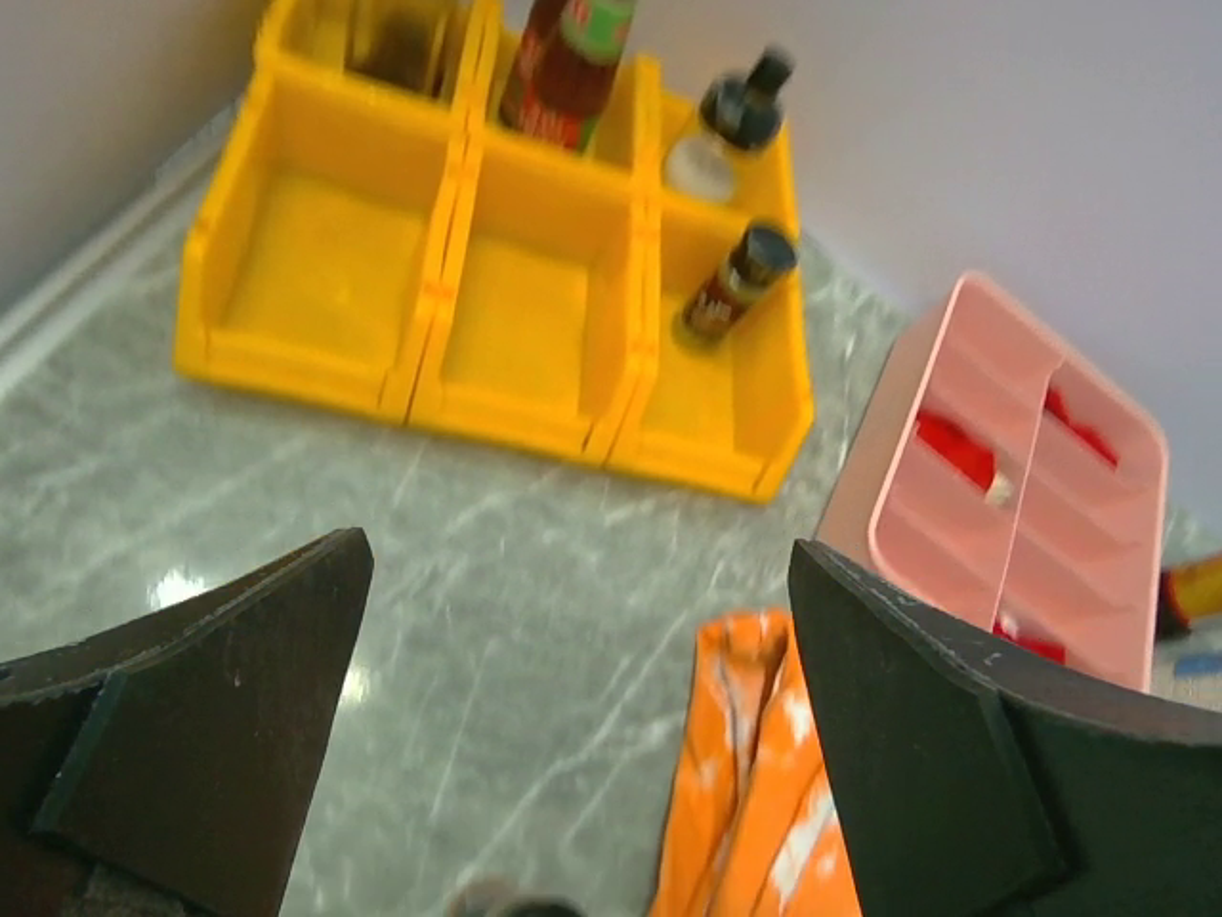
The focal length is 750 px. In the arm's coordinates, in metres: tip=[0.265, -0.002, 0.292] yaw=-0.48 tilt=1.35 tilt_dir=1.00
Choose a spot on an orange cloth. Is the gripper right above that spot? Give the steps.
Orange cloth: pixel (753, 845)
Going straight down, the gripper lands at: (369, 714)
Gap right in the picture ≈ 0.199 m
Gap up in the picture ≈ -0.057 m
Picture right, in the arm's axes = (cos(yaw), sin(yaw)) = (cos(-0.48), sin(-0.48)) = (0.887, -0.462)
Picture up, in the arm's axes = (-sin(yaw), cos(yaw)) = (0.462, 0.887)
Move = gap right · picture right + gap up · picture up = 0.199 · (0.887, -0.462) + (-0.057) · (0.462, 0.887) = (0.150, -0.142) m
New position = tip + move = (0.265, -0.002) + (0.150, -0.142) = (0.415, -0.144) m
Length of the move = √(0.150² + (-0.142)²) = 0.207 m
Lined up (within 0.02 m)? 0.207 ≥ 0.02, so no
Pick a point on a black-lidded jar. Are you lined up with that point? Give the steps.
Black-lidded jar: pixel (760, 258)
Going straight down, the gripper lands at: (369, 714)
Gap right in the picture ≈ 0.182 m
Gap up in the picture ≈ 0.276 m
Picture right, in the arm's axes = (cos(yaw), sin(yaw)) = (cos(-0.48), sin(-0.48)) = (0.887, -0.462)
Picture up, in the arm's axes = (-sin(yaw), cos(yaw)) = (0.462, 0.887)
Move = gap right · picture right + gap up · picture up = 0.182 · (0.887, -0.462) + 0.276 · (0.462, 0.887) = (0.289, 0.161) m
New position = tip + move = (0.265, -0.002) + (0.289, 0.161) = (0.554, 0.159) m
Length of the move = √(0.289² + 0.161²) = 0.331 m
Lined up (within 0.02 m)? 0.331 ≥ 0.02, so no
